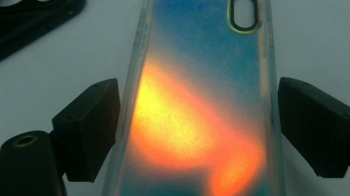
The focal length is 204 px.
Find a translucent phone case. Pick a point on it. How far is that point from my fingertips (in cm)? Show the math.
Where the fingertips would meet: pixel (199, 106), depth ≈ 11.2 cm
Translucent phone case: pixel (196, 75), depth ≈ 9.4 cm
Ahead = object depth - fingertip depth = 9.4 - 11.2 = -1.8 cm
Right of the fingertips ≈ -0.3 cm
Down from the fingertips ≈ -1.5 cm
Straight-line distance = sqrt(ahead^2 + right^2 + down^2) = sqrt((-1.8)^2 + (-0.3)^2 + (-1.5)^2) = 2.4 cm
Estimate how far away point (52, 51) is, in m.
0.125
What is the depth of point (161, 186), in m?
0.076
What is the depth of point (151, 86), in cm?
9.2
